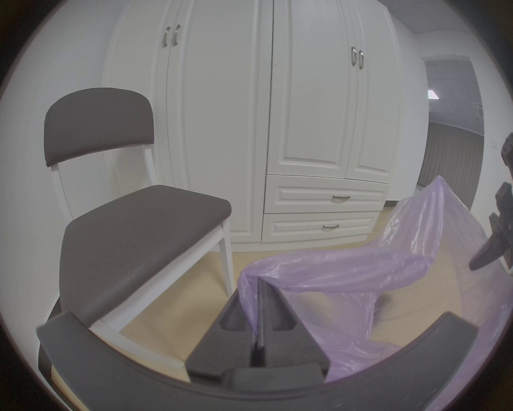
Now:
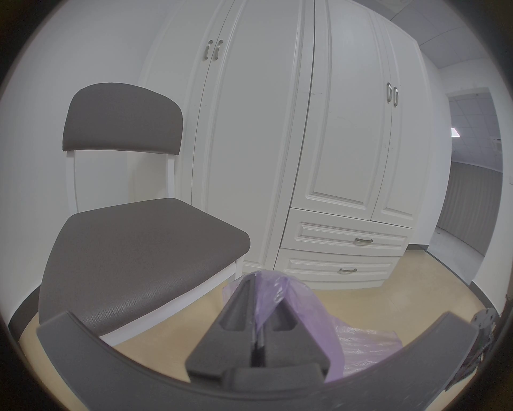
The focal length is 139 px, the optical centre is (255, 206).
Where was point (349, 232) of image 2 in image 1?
[325, 191]
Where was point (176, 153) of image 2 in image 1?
[151, 142]
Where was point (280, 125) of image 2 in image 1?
[246, 98]
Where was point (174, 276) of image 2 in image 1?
[170, 241]
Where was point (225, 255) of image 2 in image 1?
[210, 220]
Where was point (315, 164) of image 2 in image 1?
[284, 131]
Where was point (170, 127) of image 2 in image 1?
[141, 118]
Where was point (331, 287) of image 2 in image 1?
[317, 245]
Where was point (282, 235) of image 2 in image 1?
[263, 201]
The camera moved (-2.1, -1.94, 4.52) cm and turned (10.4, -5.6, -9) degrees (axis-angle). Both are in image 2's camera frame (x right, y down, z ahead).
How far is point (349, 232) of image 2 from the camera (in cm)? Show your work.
Match in image 1: (325, 191)
Lens distortion: too large to triangulate
Estimated depth ≈ 53.8 cm
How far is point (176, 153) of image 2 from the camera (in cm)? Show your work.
Match in image 1: (151, 142)
Lens distortion: too large to triangulate
Estimated depth ≈ 43.9 cm
